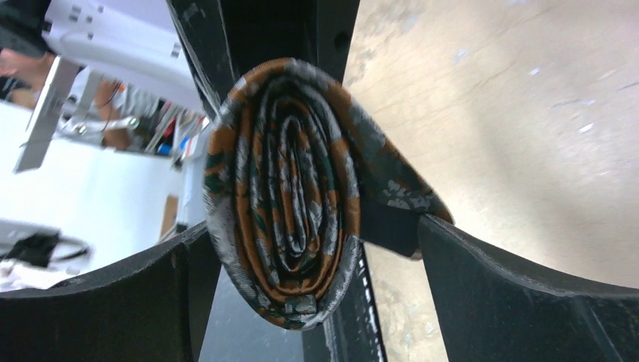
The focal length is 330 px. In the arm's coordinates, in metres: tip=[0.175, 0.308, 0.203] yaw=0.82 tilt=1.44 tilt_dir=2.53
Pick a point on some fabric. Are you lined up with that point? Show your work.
Fabric: at (302, 156)
Going straight down, the gripper lands at: (322, 219)
Offset right in the picture ≈ 0.008 m (measured parallel to the ground, though from here the point appears left of the landing spot)
Offset up in the picture ≈ 0.022 m
Picture right, in the arm's axes = (cos(yaw), sin(yaw)) = (cos(0.82), sin(0.82)) = (0.682, 0.731)
Picture up, in the arm's axes = (-sin(yaw), cos(yaw)) = (-0.731, 0.682)
Move = offset right × picture right + offset up × picture up = 0.008 × (0.682, 0.731) + 0.022 × (-0.731, 0.682) = (-0.011, 0.021) m
Goal = tip + move = (0.175, 0.308) + (-0.011, 0.021) = (0.164, 0.329) m
Length of the move = √((-0.011)² + 0.021²) = 0.024 m
Lined up (within 0.02 m)? 0.024 ≥ 0.02, so no
